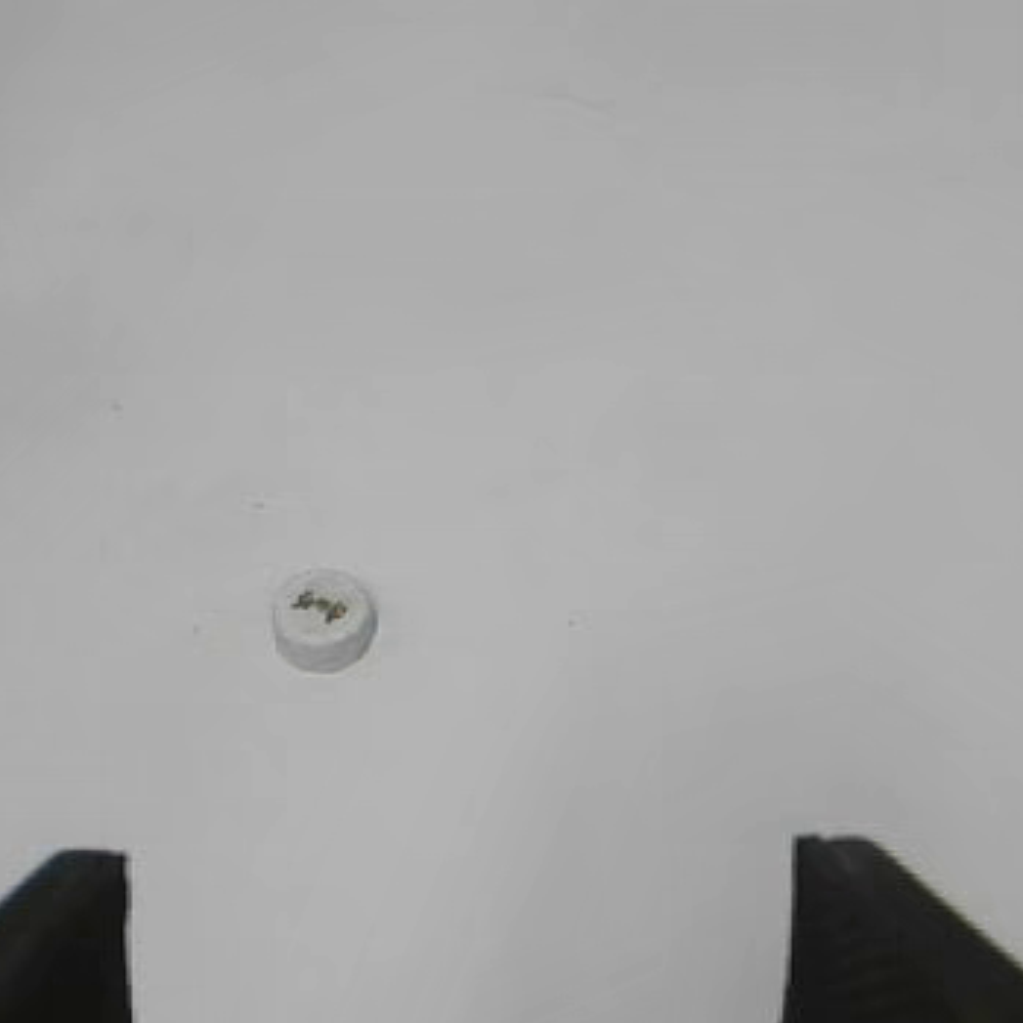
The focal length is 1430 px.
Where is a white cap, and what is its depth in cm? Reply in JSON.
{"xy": [320, 608], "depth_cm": 41.5}
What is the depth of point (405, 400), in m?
0.480
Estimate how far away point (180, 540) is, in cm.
44.2
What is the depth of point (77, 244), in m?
0.526
